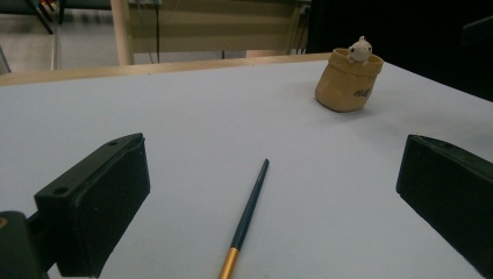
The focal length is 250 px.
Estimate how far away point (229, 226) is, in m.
0.190
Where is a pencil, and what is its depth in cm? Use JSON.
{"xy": [242, 229], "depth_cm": 18.2}
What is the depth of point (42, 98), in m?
0.296
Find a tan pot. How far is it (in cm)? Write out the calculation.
Location: (344, 86)
Edge pixels: (325, 69), (371, 90)
Apparent size = √((371 − 325)² + (90 − 69)²) = 51 px
Physical size ≈ 7.3 cm
Depth = focal length × physical size ÷ apparent size = 250 × 7.3 ÷ 51 = 35.8 cm
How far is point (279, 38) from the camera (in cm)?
192.9
